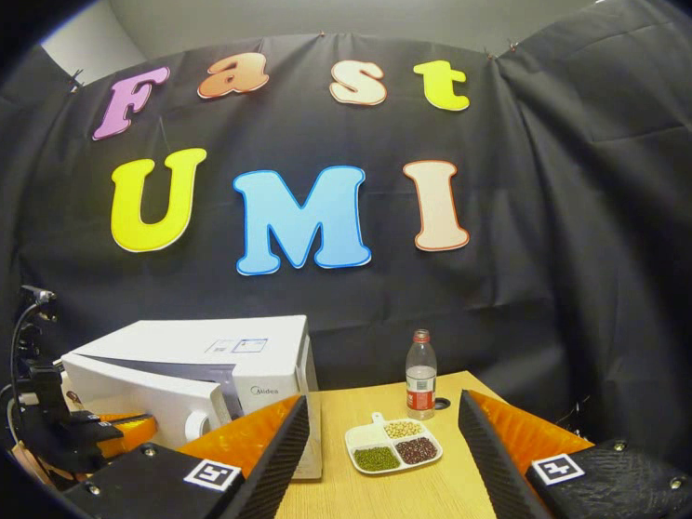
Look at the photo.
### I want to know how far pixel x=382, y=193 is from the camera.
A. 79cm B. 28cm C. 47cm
A

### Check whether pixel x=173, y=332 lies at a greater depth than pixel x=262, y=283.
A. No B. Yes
A

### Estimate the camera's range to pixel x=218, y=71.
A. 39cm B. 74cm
B

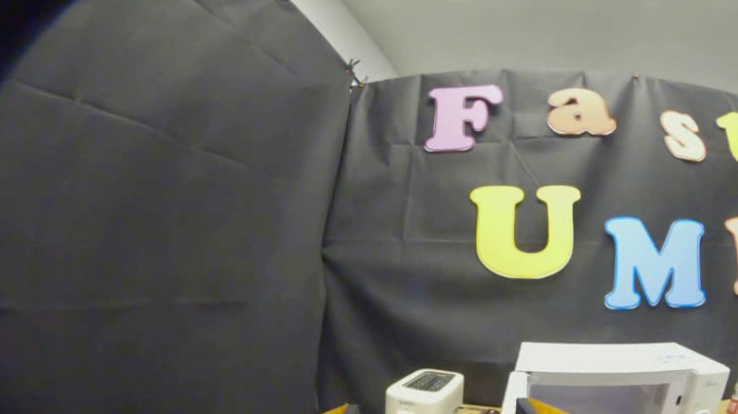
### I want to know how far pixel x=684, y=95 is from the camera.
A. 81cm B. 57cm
A

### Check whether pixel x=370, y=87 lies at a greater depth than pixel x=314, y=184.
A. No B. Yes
B

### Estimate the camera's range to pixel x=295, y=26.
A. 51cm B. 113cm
B

